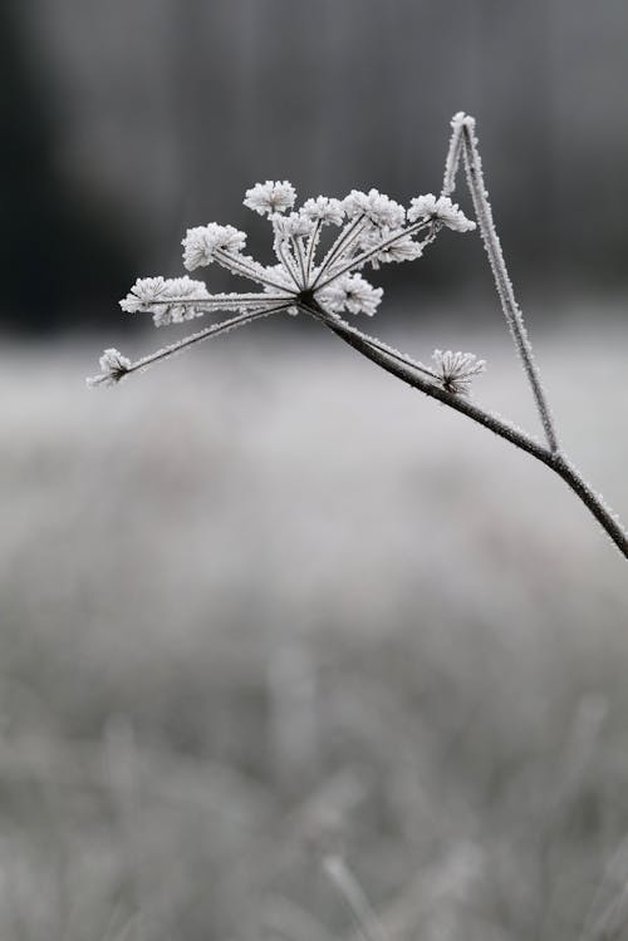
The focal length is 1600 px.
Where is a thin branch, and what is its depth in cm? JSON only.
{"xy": [500, 267], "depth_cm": 32.8}
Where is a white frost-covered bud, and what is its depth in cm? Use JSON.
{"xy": [165, 299], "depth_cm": 34.3}
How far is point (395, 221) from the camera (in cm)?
34.2
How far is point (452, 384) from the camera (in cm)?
33.4
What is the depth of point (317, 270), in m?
0.353
